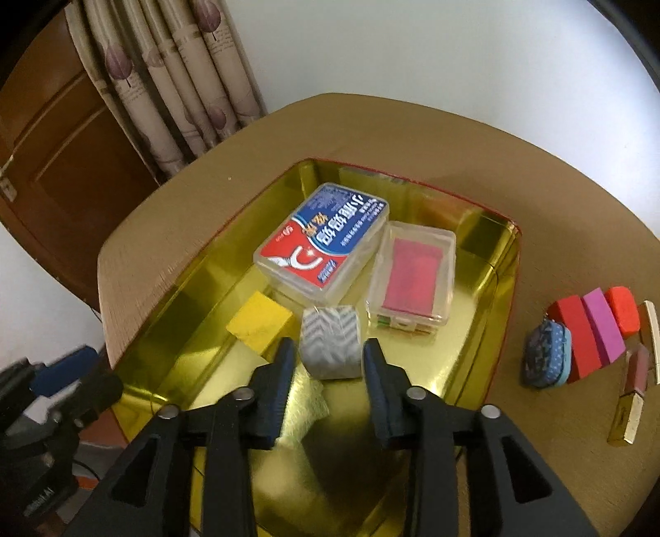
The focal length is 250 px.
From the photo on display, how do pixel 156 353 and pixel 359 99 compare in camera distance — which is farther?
pixel 359 99

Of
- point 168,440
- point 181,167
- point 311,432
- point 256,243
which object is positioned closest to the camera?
point 168,440

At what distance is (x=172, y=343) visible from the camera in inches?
6.02

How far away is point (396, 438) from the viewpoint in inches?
2.59

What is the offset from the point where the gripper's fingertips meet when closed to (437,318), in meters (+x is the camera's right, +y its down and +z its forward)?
(0.059, -0.016, 0.009)

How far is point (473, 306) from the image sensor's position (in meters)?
0.15

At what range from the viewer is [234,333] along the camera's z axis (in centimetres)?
13.7

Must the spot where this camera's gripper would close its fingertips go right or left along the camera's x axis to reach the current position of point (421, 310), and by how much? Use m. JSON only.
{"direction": "right", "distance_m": 0.051}

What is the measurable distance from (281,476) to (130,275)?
0.946 ft

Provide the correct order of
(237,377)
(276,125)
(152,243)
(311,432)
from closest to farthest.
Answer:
(311,432) < (237,377) < (152,243) < (276,125)

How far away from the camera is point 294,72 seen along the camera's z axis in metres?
0.48

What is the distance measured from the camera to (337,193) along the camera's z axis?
183mm

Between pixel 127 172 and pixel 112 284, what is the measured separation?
554 mm

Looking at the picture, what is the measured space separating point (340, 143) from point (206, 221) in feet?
0.65

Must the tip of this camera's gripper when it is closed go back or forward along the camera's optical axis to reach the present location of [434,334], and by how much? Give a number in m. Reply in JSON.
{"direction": "forward", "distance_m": 0.021}

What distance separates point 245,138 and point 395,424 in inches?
18.34

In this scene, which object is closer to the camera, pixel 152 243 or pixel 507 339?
pixel 507 339

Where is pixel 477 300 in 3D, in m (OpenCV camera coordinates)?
(0.100, 0.012, 0.155)

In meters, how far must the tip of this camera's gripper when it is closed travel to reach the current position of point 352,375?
0.02

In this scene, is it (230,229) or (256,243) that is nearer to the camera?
(230,229)

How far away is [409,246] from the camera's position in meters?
0.17

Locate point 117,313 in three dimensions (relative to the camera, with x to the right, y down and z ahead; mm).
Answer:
(-251, 36, 219)

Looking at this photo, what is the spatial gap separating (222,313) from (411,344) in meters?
0.14

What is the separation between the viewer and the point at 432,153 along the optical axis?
0.26 meters

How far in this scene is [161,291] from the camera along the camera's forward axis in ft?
0.72

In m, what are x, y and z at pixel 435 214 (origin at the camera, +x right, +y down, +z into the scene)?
(0.072, -0.048, 0.164)

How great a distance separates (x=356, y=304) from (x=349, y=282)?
19 millimetres
